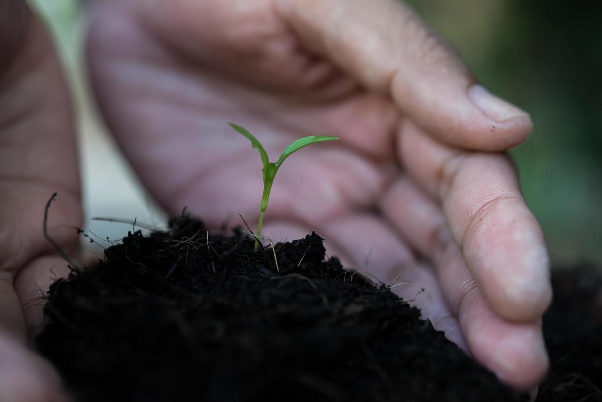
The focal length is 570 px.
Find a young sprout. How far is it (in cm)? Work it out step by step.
Location: (275, 167)
Endpoints: (255, 250), (300, 138)
Apparent size = sqrt((300 - 255)^2 + (250 - 138)^2) = 121 px
Real size ≈ 2.7 cm
Distance from the camera = focal length * real size / apparent size = 570 * 2.7 / 121 = 12.7 cm
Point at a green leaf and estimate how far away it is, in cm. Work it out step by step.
Location: (302, 145)
Endpoints: (276, 163), (336, 137)
Apparent size = sqrt((336 - 276)^2 + (163 - 137)^2) = 65 px
Real size ≈ 1.5 cm
Distance from the camera = focal length * real size / apparent size = 570 * 1.5 / 65 = 13.2 cm
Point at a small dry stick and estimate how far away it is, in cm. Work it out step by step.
Location: (53, 243)
Endpoints: (46, 203), (72, 272)
Apparent size = sqrt((72 - 46)^2 + (272 - 203)^2) = 74 px
Real size ≈ 1.5 cm
Distance from the camera = focal length * real size / apparent size = 570 * 1.5 / 74 = 11.6 cm
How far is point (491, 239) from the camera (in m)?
0.119
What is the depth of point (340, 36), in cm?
15.9
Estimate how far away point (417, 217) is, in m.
0.171
